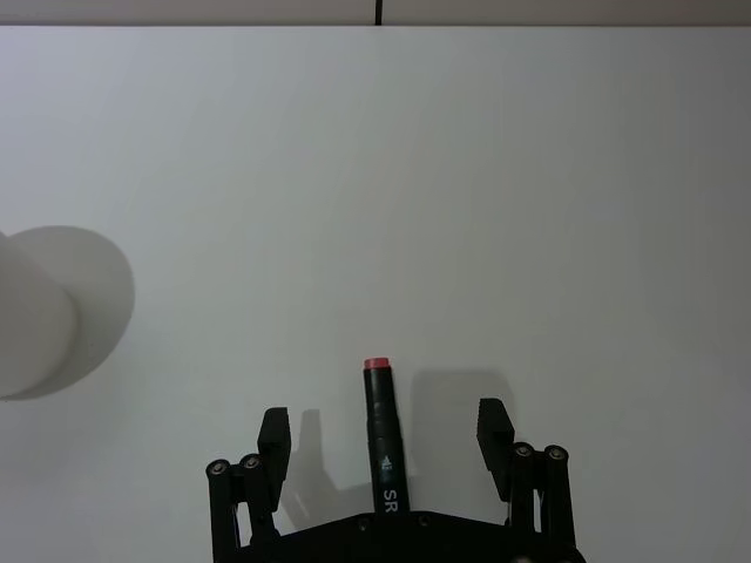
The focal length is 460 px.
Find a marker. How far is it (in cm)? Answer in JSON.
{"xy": [381, 435], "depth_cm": 21.7}
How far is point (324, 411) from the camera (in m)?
0.235
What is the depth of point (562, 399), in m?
0.244
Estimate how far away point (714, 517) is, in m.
0.227
